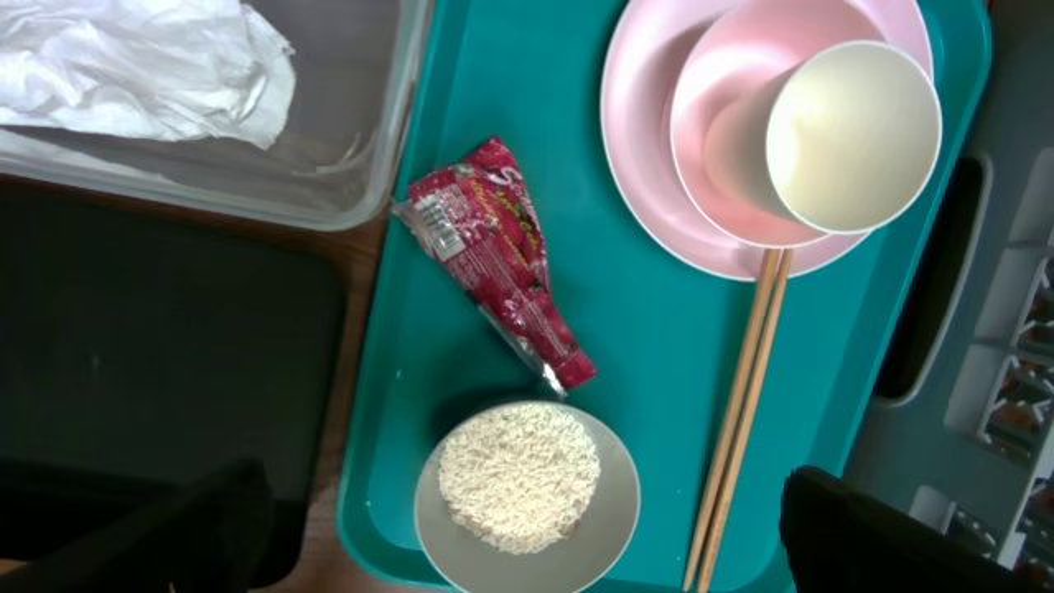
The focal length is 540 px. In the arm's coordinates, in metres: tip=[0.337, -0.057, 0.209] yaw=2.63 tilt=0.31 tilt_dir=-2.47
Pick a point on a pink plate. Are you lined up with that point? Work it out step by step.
Pink plate: at (664, 25)
Spot straight below the gripper: (484, 302)
Gap right in the image: about 0.096 m
Gap up in the image: about 0.144 m
Image right, in the arm's axes = (cos(yaw), sin(yaw)) = (cos(2.63), sin(2.63)) = (-0.872, 0.490)
Image up, in the arm's axes = (-sin(yaw), cos(yaw)) = (-0.490, -0.872)
Move = gap right * image right + gap up * image up = 0.096 * (-0.872, 0.490) + 0.144 * (-0.490, -0.872) = (-0.154, -0.079) m
New position = tip + move = (0.337, -0.057) + (-0.154, -0.079) = (0.183, -0.136) m
Length of the move = sqrt((-0.154)^2 + (-0.079)^2) = 0.173 m
Lined up (within 0.02 m)? 0.173 >= 0.02, so no
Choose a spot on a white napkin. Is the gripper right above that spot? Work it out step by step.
White napkin: at (134, 68)
Spot straight below the gripper: (484, 302)
Gap right in the image: about -0.154 m
Gap up in the image: about 0.109 m
Image right, in the arm's axes = (cos(yaw), sin(yaw)) = (cos(2.63), sin(2.63)) = (-0.872, 0.490)
Image up, in the arm's axes = (-sin(yaw), cos(yaw)) = (-0.490, -0.872)
Move = gap right * image right + gap up * image up = -0.154 * (-0.872, 0.490) + 0.109 * (-0.490, -0.872) = (0.081, -0.171) m
New position = tip + move = (0.337, -0.057) + (0.081, -0.171) = (0.418, -0.228) m
Length of the move = sqrt(0.081^2 + (-0.171)^2) = 0.189 m
Lined up (within 0.02 m)? 0.189 >= 0.02, so no
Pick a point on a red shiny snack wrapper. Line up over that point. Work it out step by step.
Red shiny snack wrapper: at (466, 211)
Spot straight below the gripper: (484, 302)
Gap right in the image: about -0.009 m
Gap up in the image: about 0.047 m
Image right, in the arm's axes = (cos(yaw), sin(yaw)) = (cos(2.63), sin(2.63)) = (-0.872, 0.490)
Image up, in the arm's axes = (-sin(yaw), cos(yaw)) = (-0.490, -0.872)
Move = gap right * image right + gap up * image up = -0.009 * (-0.872, 0.490) + 0.047 * (-0.490, -0.872) = (-0.015, -0.045) m
New position = tip + move = (0.337, -0.057) + (-0.015, -0.045) = (0.322, -0.102) m
Length of the move = sqrt((-0.015)^2 + (-0.045)^2) = 0.047 m
Already lined up (within 0.02 m)? 0.047 >= 0.02, so no
